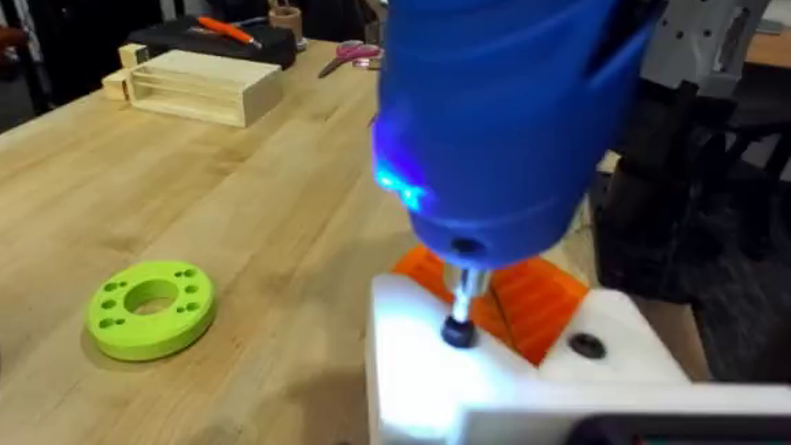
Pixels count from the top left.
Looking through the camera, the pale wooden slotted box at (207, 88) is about 26 in away.
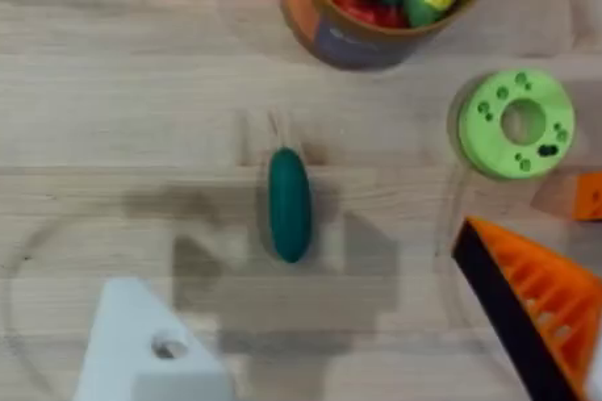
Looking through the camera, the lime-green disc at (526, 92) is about 16 in away.
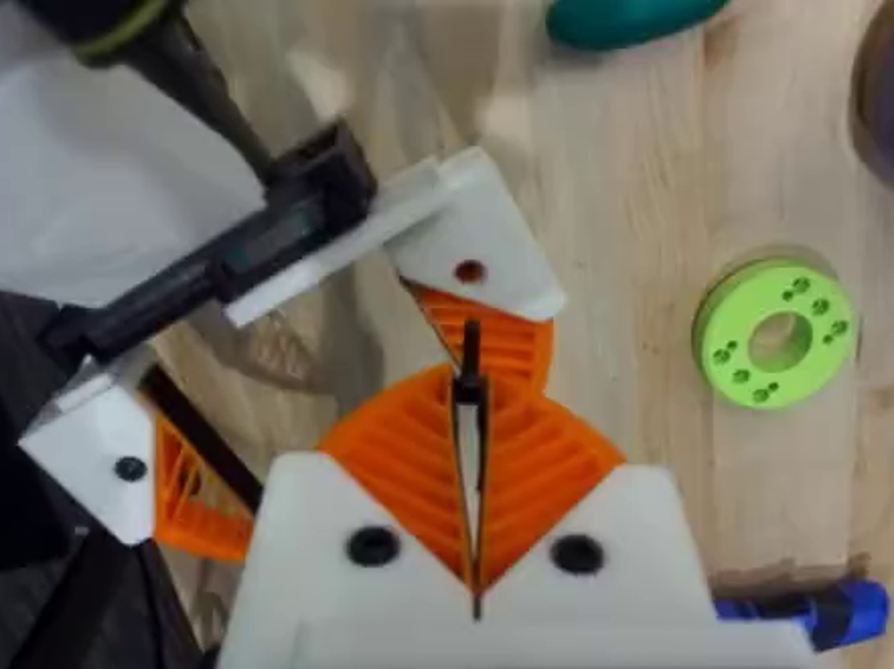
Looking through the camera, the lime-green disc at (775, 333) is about 17 in away.
